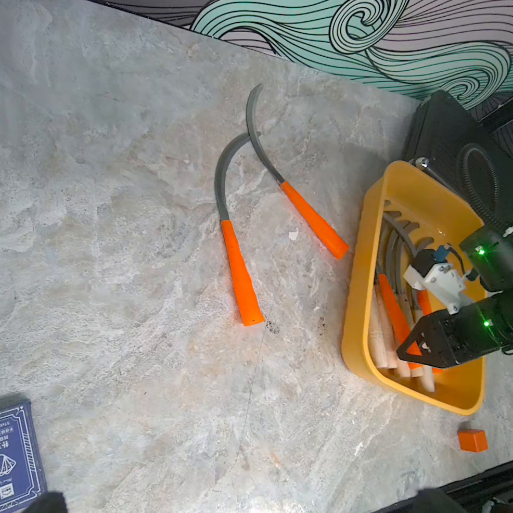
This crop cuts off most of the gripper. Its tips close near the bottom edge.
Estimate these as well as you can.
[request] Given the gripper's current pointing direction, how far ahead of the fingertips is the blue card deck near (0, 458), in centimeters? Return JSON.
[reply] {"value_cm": 17.4}
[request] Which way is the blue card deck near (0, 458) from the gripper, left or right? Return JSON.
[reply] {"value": "left"}
